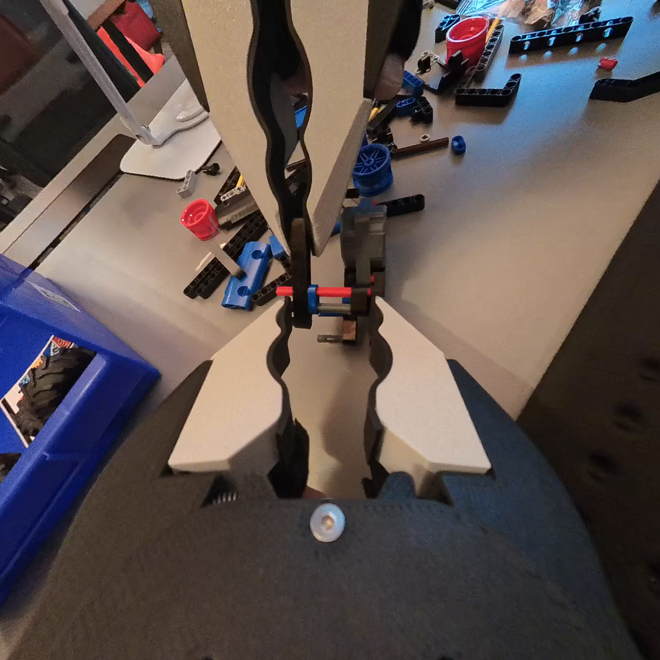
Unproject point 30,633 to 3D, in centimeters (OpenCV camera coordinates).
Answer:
(-4.4, 4.5, 4.1)

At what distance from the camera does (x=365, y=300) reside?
0.13m

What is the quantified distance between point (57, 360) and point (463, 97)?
0.34 metres

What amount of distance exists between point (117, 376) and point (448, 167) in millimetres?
261

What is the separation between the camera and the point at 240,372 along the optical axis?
87 millimetres

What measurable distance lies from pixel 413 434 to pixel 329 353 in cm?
10.9

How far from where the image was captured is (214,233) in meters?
0.25

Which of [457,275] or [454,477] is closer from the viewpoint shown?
[454,477]

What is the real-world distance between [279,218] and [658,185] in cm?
19.6

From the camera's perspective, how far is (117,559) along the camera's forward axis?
48 mm

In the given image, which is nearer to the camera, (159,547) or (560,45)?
(159,547)

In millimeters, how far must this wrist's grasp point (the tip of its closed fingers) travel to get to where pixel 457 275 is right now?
80

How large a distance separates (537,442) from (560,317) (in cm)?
6.7

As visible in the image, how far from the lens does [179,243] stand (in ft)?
0.88

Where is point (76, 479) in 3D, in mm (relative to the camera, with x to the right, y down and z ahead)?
(-165, 97, 180)

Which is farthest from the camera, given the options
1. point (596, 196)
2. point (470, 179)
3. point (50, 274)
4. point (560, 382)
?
point (50, 274)

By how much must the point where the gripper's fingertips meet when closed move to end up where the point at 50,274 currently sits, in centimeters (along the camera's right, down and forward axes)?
(-33.1, -5.1, 17.6)

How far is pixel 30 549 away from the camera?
17.0 cm

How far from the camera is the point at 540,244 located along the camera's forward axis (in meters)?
0.16

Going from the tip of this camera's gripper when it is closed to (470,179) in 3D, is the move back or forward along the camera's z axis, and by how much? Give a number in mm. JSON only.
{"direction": "forward", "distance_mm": 38}

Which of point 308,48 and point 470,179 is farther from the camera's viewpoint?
point 470,179

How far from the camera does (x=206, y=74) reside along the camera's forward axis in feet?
0.33

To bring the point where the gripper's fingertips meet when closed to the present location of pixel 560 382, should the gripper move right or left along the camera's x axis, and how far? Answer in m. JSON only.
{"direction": "right", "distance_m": 0.101}

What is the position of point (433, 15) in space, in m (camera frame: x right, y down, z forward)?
(0.103, -0.312, 0.275)

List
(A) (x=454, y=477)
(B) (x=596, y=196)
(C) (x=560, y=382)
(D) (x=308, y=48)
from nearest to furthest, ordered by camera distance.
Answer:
(A) (x=454, y=477), (D) (x=308, y=48), (C) (x=560, y=382), (B) (x=596, y=196)

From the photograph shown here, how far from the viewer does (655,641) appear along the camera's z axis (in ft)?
0.27

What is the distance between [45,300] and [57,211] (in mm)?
298
